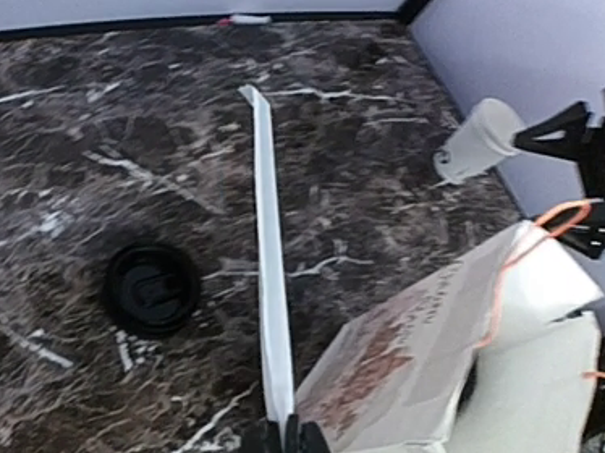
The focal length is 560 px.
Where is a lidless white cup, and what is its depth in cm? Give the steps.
Location: (481, 141)
Edges: (460, 126), (497, 163)
Span in pixels = √((497 - 460)² + (163 - 126)²) = 52 px
Physical span ≈ 7.5 cm
Depth = focal length × physical span / span in pixels = 560 × 7.5 / 52 = 80.8 cm
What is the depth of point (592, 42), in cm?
78.5
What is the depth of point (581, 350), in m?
0.384
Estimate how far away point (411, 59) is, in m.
0.962
